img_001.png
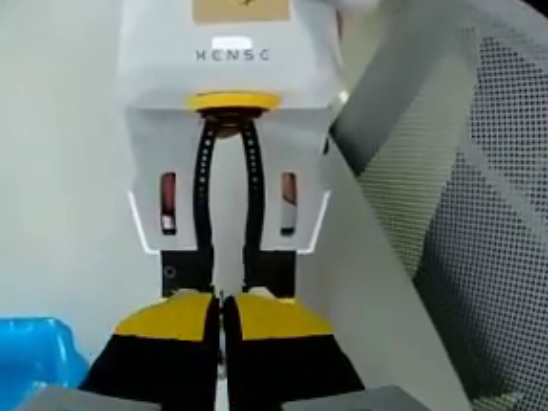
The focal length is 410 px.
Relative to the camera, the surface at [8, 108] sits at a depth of 32.4 centimetres.
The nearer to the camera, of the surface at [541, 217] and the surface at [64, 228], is the surface at [541, 217].
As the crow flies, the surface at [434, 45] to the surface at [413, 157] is 8.9 centimetres.
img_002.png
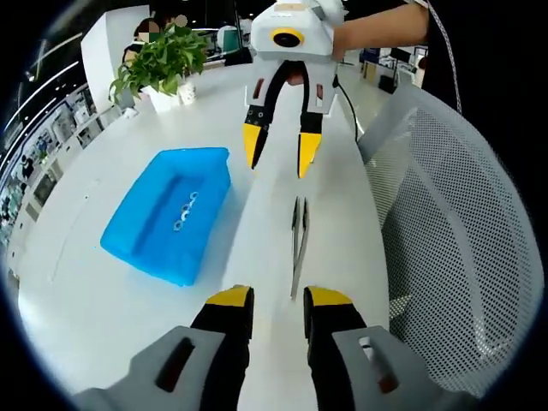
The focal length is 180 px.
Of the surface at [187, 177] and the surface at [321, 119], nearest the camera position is the surface at [321, 119].
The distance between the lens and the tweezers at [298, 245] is 18.7 centimetres.
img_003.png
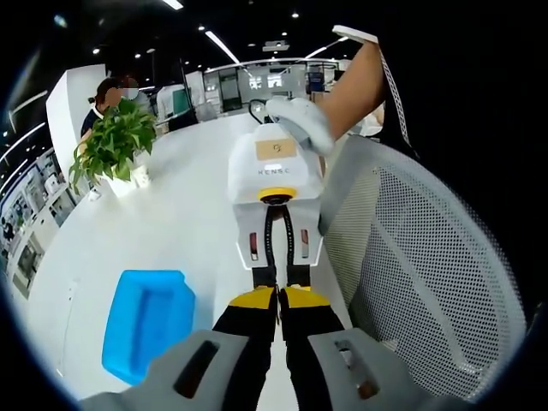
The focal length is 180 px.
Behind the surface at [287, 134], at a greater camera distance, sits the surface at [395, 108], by 7.0 centimetres.
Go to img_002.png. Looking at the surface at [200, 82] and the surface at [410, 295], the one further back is the surface at [200, 82].
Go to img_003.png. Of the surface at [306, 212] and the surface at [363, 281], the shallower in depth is the surface at [306, 212].
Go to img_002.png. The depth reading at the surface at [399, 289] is 16.2 centimetres.
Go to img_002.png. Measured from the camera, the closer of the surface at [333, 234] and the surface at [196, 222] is the surface at [196, 222].
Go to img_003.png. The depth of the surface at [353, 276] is 25.4 centimetres.
